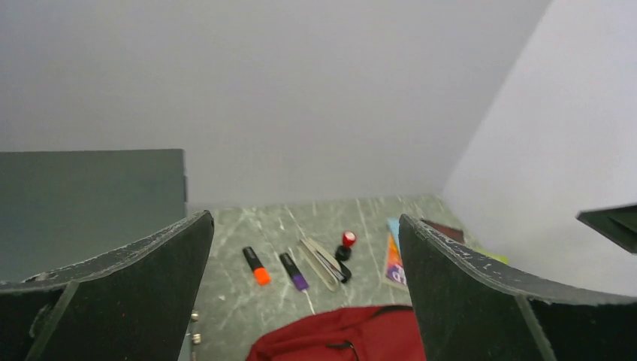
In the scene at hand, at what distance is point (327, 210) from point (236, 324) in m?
0.431

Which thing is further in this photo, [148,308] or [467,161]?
[467,161]

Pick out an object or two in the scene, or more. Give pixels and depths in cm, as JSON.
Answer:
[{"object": "orange marker", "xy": [258, 266], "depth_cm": 73.7}]

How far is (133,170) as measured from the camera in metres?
0.438

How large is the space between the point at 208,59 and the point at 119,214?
37.8cm

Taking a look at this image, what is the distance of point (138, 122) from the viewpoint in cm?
66.5

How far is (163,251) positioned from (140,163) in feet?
1.332

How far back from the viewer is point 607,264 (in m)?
0.717

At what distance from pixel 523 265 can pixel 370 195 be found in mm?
471

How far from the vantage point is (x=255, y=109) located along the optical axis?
733mm

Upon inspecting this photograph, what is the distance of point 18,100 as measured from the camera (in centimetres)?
57.0

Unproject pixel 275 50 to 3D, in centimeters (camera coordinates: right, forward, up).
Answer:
(-8.6, 66.0, 27.0)

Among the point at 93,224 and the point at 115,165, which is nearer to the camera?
the point at 93,224

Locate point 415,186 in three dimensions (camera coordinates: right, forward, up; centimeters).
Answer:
(33.2, 110.4, -1.2)

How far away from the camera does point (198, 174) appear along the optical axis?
789mm

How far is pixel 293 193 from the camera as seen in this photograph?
36.76 inches

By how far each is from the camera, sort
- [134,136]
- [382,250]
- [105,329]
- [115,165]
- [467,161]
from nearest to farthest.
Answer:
[105,329] → [115,165] → [134,136] → [382,250] → [467,161]

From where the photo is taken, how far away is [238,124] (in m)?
0.743
